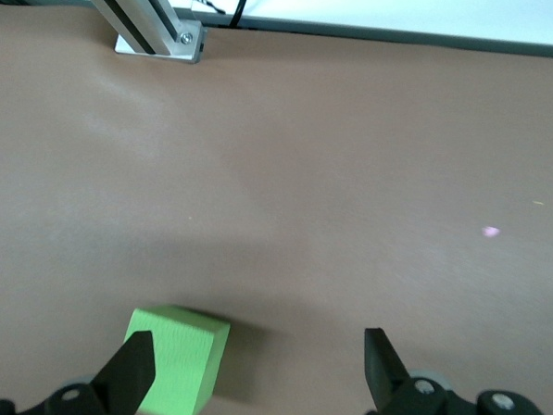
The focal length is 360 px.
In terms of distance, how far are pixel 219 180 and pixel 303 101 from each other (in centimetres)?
10.4

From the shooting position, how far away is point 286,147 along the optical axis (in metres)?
0.318

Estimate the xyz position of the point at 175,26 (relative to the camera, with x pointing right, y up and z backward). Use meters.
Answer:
(-0.093, 0.167, -0.329)

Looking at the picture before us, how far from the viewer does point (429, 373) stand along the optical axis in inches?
10.95

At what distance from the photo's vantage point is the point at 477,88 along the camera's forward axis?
1.008ft

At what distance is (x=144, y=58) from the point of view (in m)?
0.347

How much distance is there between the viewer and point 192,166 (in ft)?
1.066

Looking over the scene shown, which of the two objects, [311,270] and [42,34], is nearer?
[311,270]

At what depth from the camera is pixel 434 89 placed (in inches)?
12.28

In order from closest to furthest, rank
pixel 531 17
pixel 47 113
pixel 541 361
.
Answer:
pixel 541 361, pixel 531 17, pixel 47 113

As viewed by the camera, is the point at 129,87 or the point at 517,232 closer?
the point at 517,232

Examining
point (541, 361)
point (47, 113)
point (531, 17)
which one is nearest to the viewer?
point (541, 361)

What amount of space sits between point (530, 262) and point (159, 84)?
0.359 m

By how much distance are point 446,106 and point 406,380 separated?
26.6 cm

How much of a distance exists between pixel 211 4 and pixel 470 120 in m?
0.269

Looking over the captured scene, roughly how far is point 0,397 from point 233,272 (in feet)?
0.742

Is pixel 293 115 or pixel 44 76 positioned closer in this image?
pixel 293 115

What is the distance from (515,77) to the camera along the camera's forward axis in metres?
0.305

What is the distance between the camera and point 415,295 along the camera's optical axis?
288 mm

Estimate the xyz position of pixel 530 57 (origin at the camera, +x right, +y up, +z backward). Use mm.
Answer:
(222, 131, -305)

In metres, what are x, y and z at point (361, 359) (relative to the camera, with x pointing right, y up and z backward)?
(0.068, -0.122, -0.285)

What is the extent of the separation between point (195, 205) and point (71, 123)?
0.150 m

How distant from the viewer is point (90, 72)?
1.150ft
